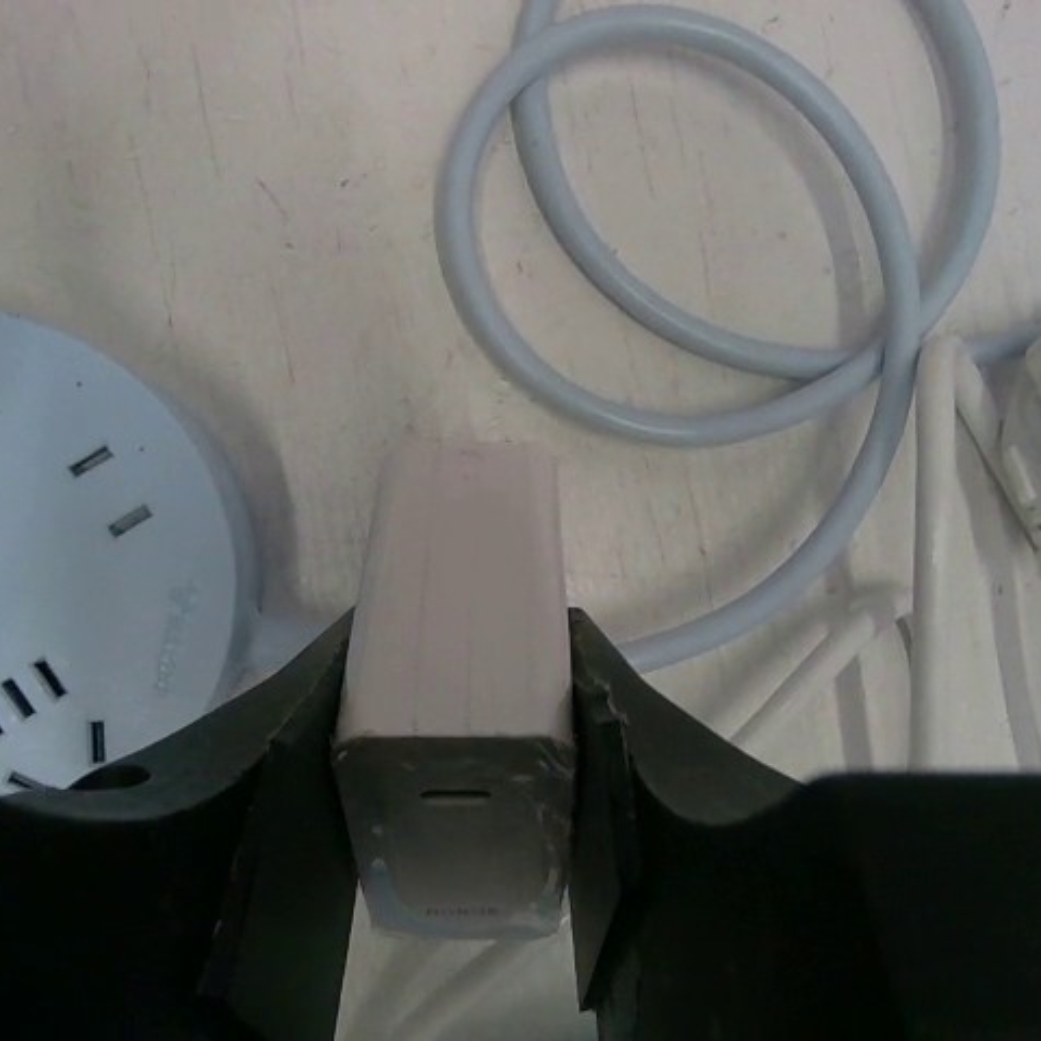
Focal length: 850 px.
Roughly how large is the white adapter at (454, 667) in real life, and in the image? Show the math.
Actual size: about 7.1 cm
Edges: (454, 445), (454, 937)
Apparent size = 937 - 445 = 492 px
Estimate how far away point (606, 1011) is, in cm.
8.8
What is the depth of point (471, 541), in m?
0.119
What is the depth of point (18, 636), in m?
0.148
